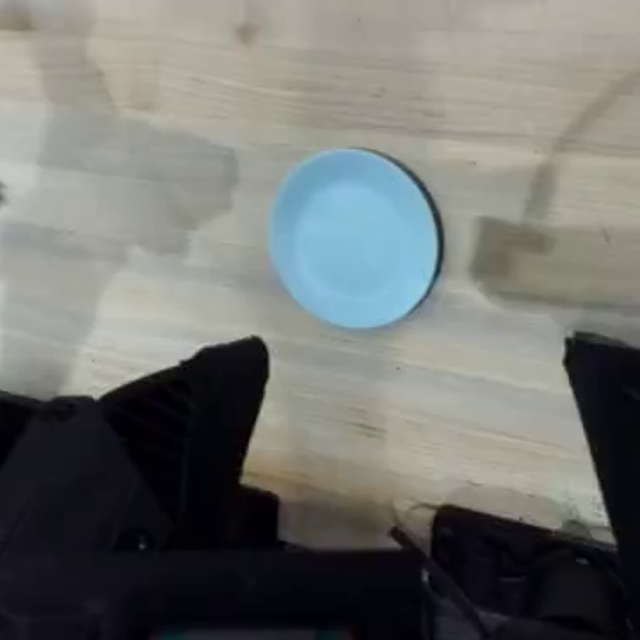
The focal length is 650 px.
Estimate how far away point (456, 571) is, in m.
0.446
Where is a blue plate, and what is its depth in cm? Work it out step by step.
Location: (354, 239)
Opposite edges: (356, 150), (356, 328)
Apparent size = 328 - 150 = 178 px
Physical size ≈ 11.3 cm
Depth = focal length · physical size / apparent size = 650 · 11.3 / 178 = 41.3 cm
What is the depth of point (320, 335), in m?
0.442
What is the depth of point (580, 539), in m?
0.420
